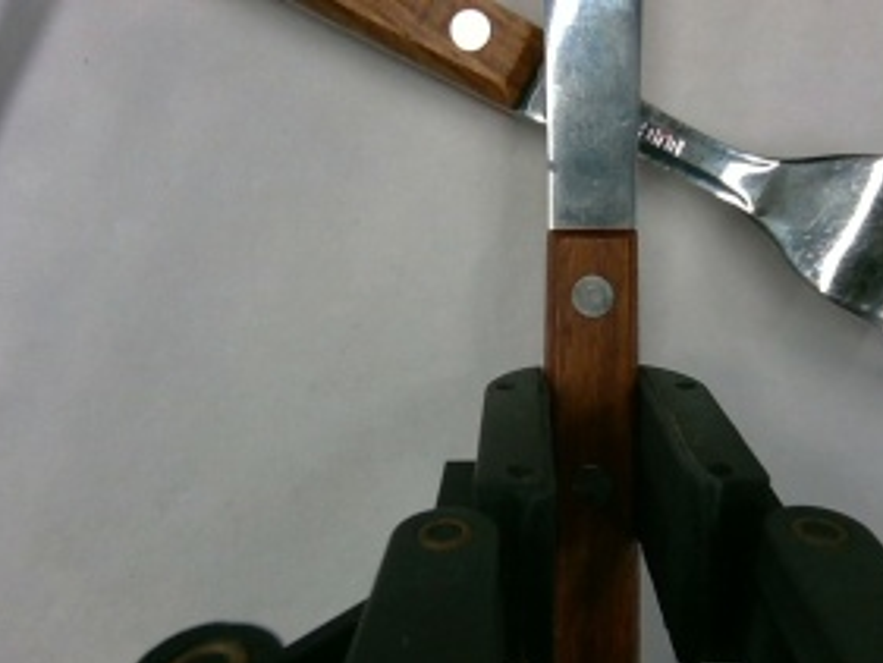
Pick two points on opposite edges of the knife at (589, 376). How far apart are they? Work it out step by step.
True size: about 1.1 cm
Endpoints: (546, 376), (631, 377)
Apparent size = sqrt((631 - 546)^2 + (377 - 376)^2) = 85 px
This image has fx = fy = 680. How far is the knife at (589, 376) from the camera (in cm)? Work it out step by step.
Depth = focal length * true size / apparent size = 680 * 1.1 / 85 = 8.8 cm
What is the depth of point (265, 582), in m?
0.119
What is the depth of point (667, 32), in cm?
11.5
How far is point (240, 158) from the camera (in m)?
0.116
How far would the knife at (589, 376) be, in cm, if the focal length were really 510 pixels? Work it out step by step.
Depth = focal length * true size / apparent size = 510 * 1.1 / 85 = 6.6 cm
